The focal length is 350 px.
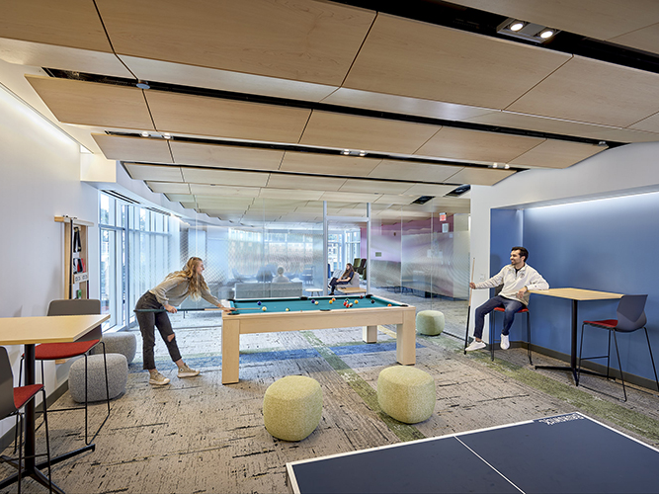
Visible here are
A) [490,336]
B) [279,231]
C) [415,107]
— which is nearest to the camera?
[415,107]

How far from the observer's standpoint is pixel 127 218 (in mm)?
6629

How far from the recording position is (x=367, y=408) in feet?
11.5

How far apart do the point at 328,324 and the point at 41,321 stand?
282 cm

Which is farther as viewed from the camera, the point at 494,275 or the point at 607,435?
the point at 494,275

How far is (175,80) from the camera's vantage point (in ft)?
8.48

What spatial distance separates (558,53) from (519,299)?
3.45 meters

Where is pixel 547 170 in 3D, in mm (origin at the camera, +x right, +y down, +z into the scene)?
(3061, -1074, 4880)

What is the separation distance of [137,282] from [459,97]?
6.71m

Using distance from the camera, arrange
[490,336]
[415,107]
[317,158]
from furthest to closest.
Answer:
[490,336], [317,158], [415,107]

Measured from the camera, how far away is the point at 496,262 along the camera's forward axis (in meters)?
5.73

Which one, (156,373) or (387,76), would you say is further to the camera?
(156,373)

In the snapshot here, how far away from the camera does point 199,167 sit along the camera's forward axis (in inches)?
209

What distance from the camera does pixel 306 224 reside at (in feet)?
24.7

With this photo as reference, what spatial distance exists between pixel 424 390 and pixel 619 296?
2.88 m

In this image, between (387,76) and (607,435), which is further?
(387,76)

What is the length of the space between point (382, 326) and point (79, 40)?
6137 millimetres

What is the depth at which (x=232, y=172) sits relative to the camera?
550 cm

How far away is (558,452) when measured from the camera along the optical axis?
1543 millimetres

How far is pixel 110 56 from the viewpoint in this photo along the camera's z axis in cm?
225

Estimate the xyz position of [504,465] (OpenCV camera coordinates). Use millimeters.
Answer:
(722, 903, 1438)

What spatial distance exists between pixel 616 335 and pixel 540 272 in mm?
1362

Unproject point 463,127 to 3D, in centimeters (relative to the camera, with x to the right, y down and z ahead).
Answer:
(143, -127, 371)
